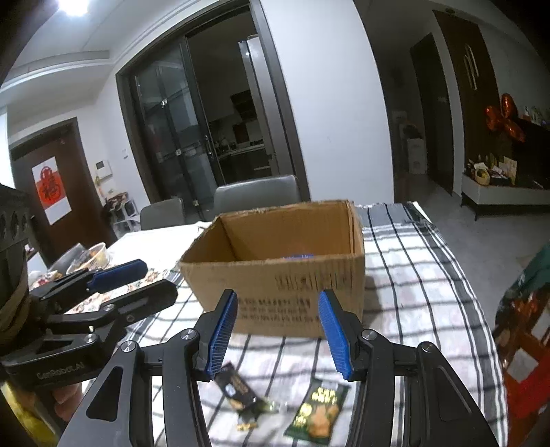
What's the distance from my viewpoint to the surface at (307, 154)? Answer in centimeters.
~130.8 centimeters

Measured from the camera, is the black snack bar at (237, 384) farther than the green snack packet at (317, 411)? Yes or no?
yes

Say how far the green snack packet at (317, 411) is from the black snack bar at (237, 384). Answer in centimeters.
~10.8 centimeters

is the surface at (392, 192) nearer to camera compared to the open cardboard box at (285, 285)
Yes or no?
no

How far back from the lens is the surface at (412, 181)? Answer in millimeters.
~2568 millimeters

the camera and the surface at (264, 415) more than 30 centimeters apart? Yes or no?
no

